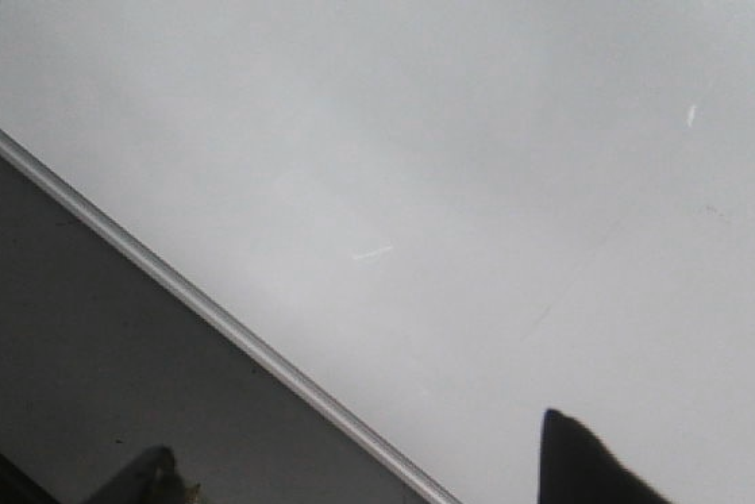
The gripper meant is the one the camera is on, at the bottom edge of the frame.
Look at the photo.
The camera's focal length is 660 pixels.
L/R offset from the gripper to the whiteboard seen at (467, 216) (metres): right by 0.056
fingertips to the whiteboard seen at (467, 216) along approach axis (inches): 10.0
